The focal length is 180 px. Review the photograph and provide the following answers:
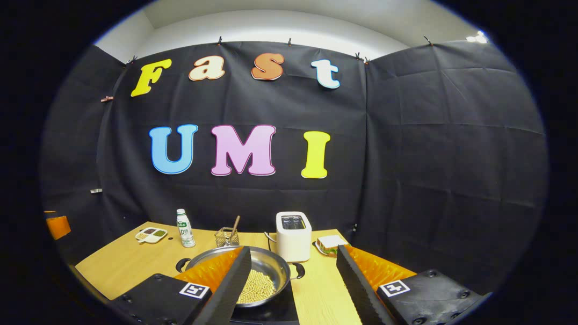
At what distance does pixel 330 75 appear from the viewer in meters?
1.06

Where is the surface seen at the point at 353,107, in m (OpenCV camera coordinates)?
(0.444, -0.445, 1.086)

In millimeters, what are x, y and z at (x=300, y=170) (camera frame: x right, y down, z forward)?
(68, 53, 1002)

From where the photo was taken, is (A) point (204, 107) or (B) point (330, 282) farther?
(A) point (204, 107)

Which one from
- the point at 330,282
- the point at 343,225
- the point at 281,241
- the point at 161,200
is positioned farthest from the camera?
the point at 343,225

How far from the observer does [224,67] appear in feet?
2.97

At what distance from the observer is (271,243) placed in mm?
713

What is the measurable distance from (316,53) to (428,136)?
3.295 ft

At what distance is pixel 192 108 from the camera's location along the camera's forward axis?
0.88 m

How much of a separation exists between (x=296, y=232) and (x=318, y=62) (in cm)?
123.2

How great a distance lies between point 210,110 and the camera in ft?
2.98

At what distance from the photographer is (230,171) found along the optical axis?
935mm

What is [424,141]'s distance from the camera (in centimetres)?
70.9

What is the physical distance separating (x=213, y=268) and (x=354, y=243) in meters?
1.22

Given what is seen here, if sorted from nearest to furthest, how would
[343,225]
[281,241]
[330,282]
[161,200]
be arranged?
[330,282], [281,241], [161,200], [343,225]

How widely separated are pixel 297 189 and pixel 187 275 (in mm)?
941

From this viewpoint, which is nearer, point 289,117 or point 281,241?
point 281,241

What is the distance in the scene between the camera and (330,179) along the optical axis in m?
1.04

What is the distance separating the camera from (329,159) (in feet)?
3.40

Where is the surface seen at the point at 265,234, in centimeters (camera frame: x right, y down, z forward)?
(-12.4, 41.4, 79.9)

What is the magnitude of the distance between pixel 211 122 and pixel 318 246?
925mm

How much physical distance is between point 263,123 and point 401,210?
973mm

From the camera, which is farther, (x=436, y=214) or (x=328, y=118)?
(x=328, y=118)
